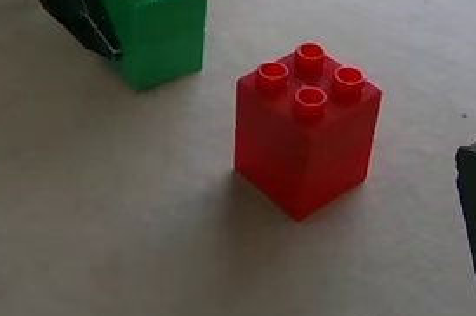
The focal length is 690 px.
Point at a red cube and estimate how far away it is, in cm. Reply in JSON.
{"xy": [306, 108], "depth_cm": 18.6}
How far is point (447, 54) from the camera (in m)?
0.263
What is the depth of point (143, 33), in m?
0.242
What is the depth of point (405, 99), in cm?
24.5
